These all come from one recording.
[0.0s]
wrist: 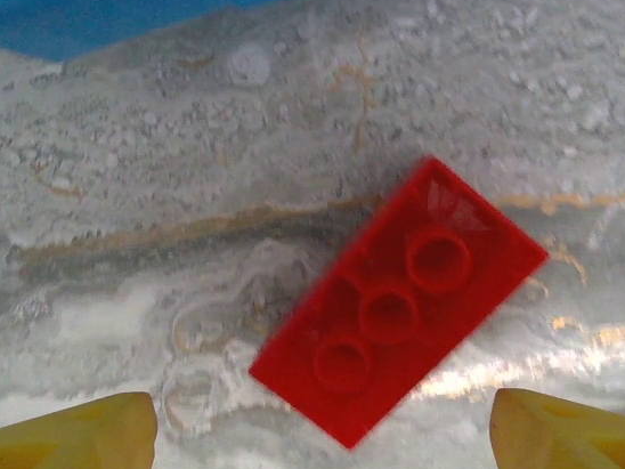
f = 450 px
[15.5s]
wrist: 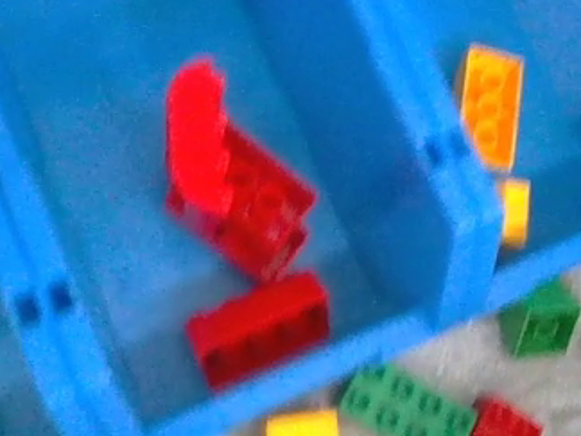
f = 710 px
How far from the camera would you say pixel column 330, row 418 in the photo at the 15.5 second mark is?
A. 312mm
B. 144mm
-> A
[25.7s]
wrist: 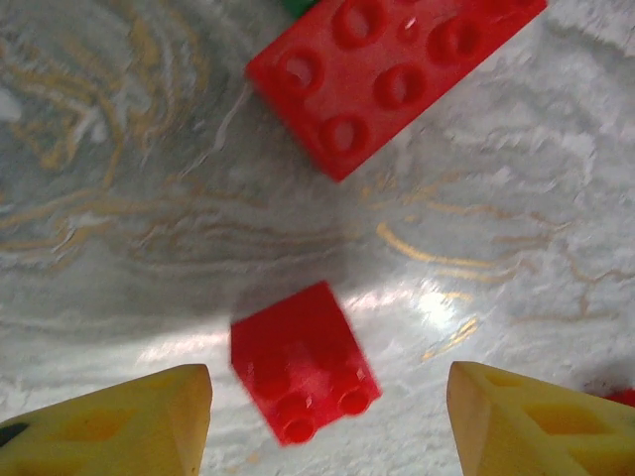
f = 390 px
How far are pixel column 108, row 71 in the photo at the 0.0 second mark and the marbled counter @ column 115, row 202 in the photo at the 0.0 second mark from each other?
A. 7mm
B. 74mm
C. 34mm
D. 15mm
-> C
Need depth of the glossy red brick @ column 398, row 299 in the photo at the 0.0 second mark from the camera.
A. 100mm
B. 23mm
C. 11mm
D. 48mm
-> A
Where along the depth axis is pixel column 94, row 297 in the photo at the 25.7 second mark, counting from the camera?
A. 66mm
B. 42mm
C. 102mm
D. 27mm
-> C
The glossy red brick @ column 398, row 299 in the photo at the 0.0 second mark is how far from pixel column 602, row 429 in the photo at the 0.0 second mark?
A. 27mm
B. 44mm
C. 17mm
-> B
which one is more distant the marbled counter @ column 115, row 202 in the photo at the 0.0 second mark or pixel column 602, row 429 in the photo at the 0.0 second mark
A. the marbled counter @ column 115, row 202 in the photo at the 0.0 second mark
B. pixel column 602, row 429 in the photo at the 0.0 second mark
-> A
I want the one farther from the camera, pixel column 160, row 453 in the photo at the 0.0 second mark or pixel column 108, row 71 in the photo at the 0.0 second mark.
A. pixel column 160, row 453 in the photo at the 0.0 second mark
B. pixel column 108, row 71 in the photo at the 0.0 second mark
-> A
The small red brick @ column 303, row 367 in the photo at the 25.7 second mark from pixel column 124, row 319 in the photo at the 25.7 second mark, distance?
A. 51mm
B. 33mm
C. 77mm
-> A
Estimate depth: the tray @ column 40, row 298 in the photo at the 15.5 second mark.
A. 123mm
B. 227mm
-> B
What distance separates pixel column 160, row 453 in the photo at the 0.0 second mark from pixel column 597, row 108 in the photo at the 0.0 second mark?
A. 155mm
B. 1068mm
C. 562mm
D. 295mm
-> A
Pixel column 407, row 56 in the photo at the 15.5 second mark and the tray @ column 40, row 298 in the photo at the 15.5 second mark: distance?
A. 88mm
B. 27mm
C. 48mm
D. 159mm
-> D
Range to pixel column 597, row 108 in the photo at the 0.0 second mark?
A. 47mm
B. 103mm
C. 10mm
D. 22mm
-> B
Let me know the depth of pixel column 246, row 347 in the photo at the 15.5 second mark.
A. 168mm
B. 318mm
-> B
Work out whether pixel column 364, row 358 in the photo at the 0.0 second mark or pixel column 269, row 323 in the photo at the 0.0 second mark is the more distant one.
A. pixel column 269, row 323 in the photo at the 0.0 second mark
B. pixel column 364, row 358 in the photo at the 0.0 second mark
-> A
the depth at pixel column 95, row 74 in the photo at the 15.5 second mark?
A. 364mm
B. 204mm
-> A
